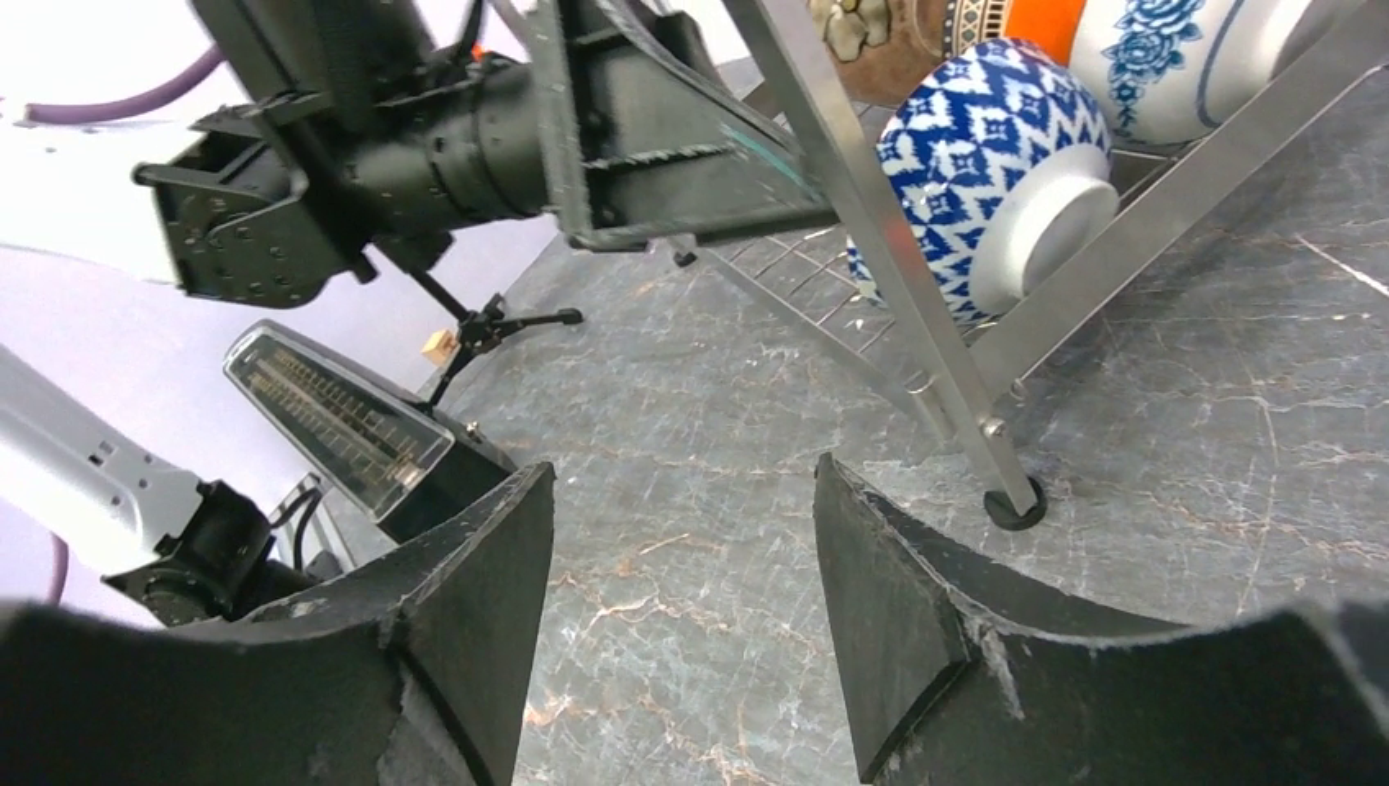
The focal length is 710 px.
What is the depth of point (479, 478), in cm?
50.7
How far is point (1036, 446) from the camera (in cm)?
30.3
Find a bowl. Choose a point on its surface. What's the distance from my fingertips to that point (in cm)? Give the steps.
Where the fingertips would meet: pixel (683, 475), depth ≈ 15.0 cm
Bowl: pixel (996, 146), depth ≈ 23.8 cm
Forward = object depth - fingertip depth = 23.8 - 15.0 = 8.8 cm
Right of the fingertips ≈ 10.5 cm
Down from the fingertips ≈ -10.1 cm
Total distance = √(forward² + right² + down²) = √(8.8² + 10.5² + (-10.1)²) = 17.0 cm
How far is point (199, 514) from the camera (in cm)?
46.8
